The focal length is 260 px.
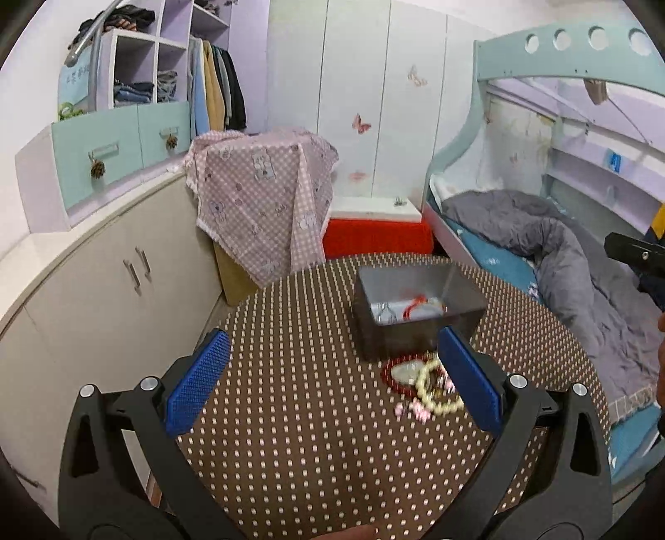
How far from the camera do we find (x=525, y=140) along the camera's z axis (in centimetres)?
141.6

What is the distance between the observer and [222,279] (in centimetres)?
119.6

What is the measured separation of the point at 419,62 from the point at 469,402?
179.6 centimetres

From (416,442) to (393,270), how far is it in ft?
0.670

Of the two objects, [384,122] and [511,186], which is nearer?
[384,122]

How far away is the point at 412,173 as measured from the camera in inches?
64.02

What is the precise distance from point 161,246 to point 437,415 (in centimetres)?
87.0

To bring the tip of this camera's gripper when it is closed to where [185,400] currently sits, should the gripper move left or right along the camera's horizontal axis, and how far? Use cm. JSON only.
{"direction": "left", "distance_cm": 4.9}

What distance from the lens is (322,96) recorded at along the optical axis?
136.6cm

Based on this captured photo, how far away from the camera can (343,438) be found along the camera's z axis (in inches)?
7.39

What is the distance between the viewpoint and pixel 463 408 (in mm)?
208

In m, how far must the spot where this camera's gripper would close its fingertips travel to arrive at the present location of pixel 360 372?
0.156

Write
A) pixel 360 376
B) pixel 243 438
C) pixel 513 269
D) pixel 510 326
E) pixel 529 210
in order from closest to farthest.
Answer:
pixel 243 438 < pixel 360 376 < pixel 510 326 < pixel 513 269 < pixel 529 210

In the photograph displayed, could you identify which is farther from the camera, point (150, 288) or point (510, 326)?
point (150, 288)

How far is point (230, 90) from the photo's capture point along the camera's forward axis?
1101 mm

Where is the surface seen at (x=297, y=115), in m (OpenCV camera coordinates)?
(-0.228, -0.885, 1.425)

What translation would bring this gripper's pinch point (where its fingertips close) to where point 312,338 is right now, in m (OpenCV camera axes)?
(-0.025, 0.063, 0.164)

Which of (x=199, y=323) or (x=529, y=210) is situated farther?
(x=529, y=210)

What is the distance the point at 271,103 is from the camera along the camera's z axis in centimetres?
136.9

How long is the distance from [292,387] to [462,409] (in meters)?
0.179

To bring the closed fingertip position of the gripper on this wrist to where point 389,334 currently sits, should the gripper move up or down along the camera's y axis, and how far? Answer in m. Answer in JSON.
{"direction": "down", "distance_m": 0.042}

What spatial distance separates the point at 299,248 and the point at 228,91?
94.6 cm

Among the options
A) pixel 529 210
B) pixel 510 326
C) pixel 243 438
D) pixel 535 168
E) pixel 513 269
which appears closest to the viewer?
pixel 243 438

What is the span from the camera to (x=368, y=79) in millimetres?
1303

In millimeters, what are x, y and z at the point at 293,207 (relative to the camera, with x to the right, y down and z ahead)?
(-153, -186, 960)

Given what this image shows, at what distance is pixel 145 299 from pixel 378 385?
28.96 inches

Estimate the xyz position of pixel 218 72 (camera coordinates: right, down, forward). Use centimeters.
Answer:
(-58.1, -93.3, 95.1)
